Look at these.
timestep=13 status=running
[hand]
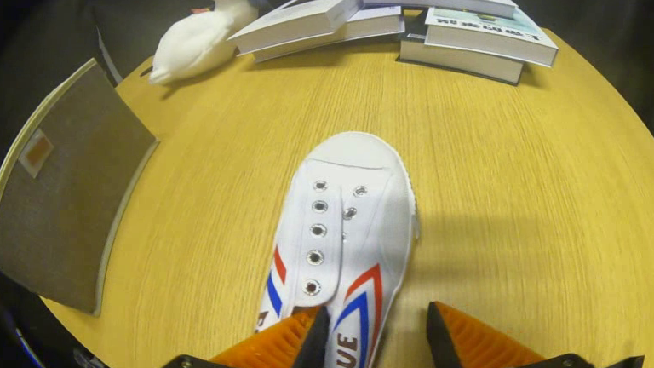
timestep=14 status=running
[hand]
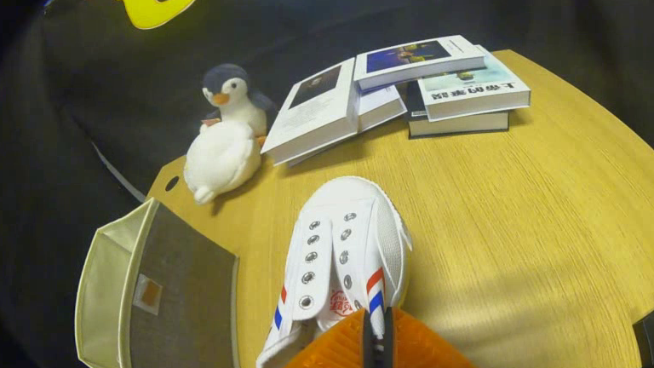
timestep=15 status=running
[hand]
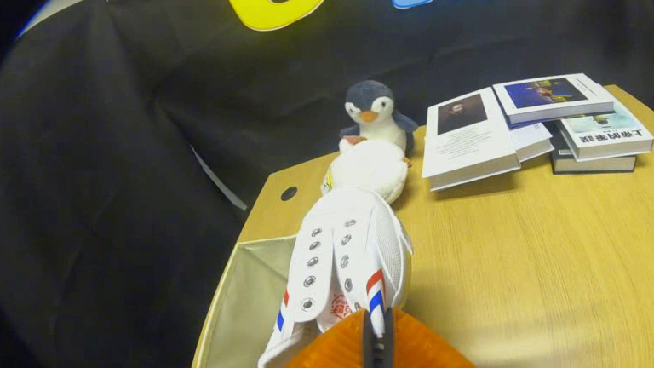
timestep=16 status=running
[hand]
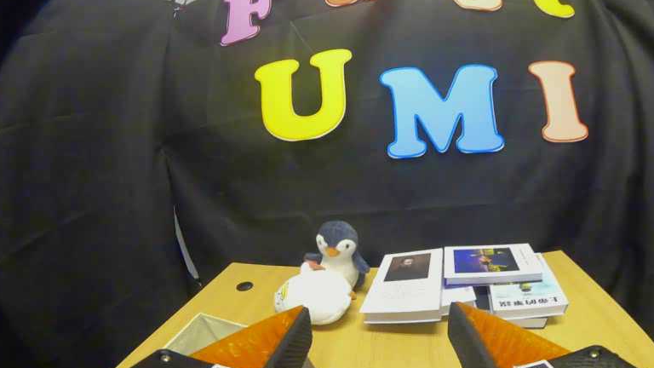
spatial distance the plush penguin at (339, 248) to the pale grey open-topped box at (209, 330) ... 38.2 cm
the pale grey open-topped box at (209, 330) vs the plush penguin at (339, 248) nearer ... the pale grey open-topped box
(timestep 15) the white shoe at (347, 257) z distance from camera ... 15.9 cm
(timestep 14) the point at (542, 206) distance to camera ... 26.1 cm
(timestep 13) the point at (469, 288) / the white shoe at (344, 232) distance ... 10.2 cm
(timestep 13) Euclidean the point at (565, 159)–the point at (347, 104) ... 24.3 cm
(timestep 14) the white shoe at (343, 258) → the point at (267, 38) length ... 74.7 cm
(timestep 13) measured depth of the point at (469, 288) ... 16.4 cm
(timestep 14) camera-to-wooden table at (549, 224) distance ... 24.2 cm
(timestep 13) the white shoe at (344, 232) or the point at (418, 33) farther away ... the point at (418, 33)
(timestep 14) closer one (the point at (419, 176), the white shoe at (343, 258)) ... the white shoe at (343, 258)
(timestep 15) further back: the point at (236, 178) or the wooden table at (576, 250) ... the point at (236, 178)
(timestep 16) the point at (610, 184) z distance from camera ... 54.1 cm
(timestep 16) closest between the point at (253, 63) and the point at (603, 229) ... the point at (603, 229)
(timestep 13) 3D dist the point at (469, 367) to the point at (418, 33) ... 40.3 cm
